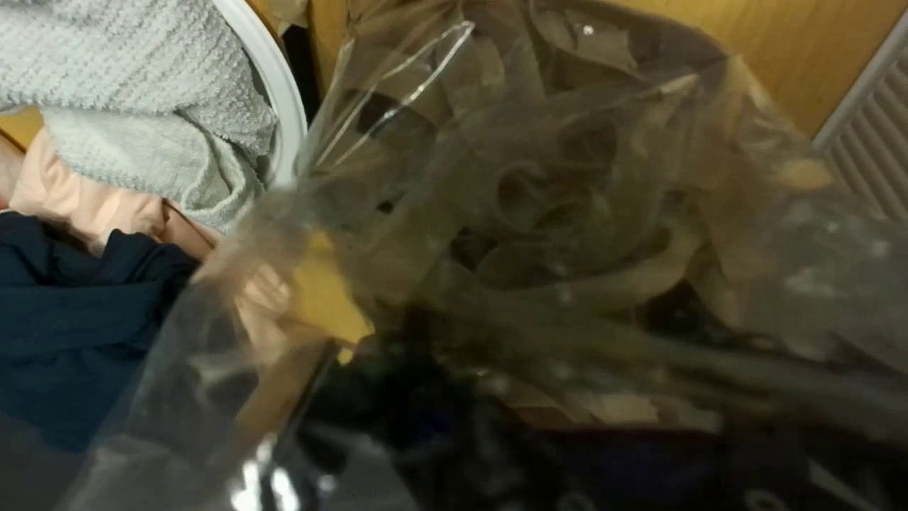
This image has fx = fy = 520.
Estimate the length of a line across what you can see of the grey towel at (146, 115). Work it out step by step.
Real size: about 12.2 cm
Edges: (43, 115), (274, 115)
Size in the image = 274 - 43 = 231 px
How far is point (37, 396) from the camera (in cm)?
28.8
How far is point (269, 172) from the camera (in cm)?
30.2
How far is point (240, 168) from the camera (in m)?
0.268
